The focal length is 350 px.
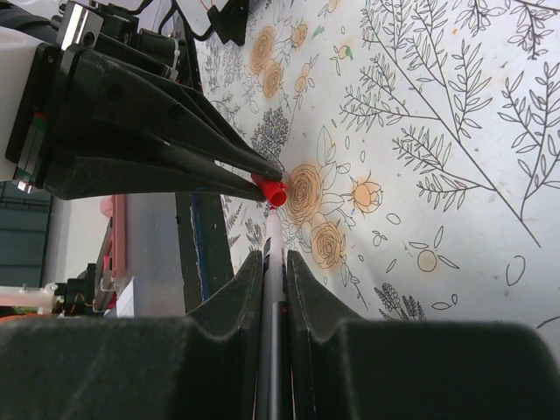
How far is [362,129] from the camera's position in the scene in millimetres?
183

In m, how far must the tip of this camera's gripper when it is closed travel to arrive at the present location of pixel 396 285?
0.06

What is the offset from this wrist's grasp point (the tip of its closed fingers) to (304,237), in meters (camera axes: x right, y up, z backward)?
(0.016, 0.004, -0.067)

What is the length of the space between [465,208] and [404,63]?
0.256ft

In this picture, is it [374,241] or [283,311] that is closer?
[283,311]

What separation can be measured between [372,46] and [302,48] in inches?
2.80

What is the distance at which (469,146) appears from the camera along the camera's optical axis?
0.438 ft

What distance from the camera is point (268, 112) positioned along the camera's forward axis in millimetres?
270

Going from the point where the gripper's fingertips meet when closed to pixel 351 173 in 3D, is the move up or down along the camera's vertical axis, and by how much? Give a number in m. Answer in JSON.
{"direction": "up", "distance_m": 0.041}

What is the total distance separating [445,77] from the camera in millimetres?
145

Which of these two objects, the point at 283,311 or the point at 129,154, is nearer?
the point at 283,311

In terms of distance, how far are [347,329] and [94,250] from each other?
2.64 m

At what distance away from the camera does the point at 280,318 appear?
103mm

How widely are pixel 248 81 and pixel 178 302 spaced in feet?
0.86

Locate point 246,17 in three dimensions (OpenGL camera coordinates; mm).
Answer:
(-32, 186, -323)

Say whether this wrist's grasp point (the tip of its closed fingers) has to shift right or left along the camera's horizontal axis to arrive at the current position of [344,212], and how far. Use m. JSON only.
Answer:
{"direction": "right", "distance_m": 0.036}

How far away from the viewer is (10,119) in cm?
13.0

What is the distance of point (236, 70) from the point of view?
1.086ft

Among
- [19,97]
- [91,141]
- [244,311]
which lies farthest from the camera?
[91,141]

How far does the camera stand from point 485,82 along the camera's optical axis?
0.430ft

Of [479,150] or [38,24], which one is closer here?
[479,150]

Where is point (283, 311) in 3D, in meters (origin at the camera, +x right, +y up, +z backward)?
(0.001, -0.030, -0.106)

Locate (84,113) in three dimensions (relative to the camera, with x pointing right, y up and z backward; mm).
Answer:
(-76, 39, -132)

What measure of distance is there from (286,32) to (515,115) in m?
0.19

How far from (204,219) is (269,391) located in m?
0.30

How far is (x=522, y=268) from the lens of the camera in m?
0.11

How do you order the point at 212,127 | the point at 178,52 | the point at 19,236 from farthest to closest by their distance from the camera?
the point at 19,236
the point at 178,52
the point at 212,127
